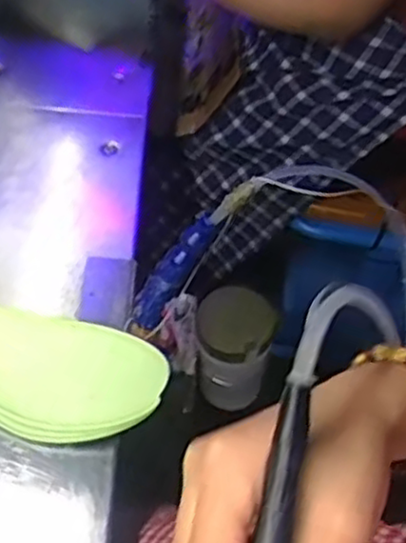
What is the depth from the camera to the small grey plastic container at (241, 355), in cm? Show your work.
Edge pixels: (245, 287), (213, 406)
Real size across the line of sight: about 12.5 cm
Size in the image = sqrt((245 - 213)^2 + (406 - 287)^2) = 123 px
Focal length: about 730 px
Distance = focal length * real size / size in the image = 730 * 12.5 / 123 = 74.2 cm
